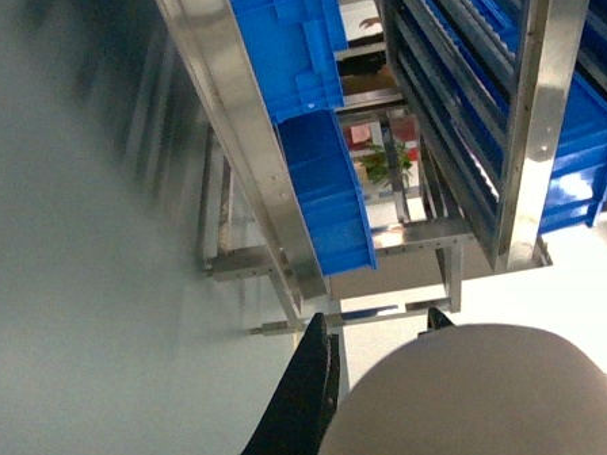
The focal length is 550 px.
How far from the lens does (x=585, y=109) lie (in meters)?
1.134

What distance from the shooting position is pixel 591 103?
3.737 feet

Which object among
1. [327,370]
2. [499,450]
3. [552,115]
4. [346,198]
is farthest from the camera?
[346,198]

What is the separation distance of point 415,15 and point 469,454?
5.451ft

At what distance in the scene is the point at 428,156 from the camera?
2.021 meters

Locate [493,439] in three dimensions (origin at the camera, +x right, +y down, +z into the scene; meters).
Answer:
(0.026, 0.029, 0.074)

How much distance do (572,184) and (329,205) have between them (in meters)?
0.529

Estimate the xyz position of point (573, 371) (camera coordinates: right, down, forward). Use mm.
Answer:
(41, 22, 83)

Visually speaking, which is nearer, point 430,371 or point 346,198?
point 430,371

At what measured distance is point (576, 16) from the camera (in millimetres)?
799

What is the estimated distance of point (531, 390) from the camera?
0.079 meters

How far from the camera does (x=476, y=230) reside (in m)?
1.436

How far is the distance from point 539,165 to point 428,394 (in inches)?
42.84

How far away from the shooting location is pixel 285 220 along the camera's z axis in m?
1.149

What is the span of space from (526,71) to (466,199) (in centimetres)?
64.6

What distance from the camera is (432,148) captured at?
66.02 inches

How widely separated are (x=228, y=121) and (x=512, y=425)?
2.939 ft

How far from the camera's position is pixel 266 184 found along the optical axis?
3.481 ft

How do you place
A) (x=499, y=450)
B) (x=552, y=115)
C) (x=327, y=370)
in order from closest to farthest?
(x=499, y=450) → (x=327, y=370) → (x=552, y=115)

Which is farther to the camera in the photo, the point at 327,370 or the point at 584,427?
the point at 327,370

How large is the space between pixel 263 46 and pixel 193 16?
0.153 m

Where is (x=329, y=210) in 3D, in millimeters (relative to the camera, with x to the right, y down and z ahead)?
(59, -38, 1211)
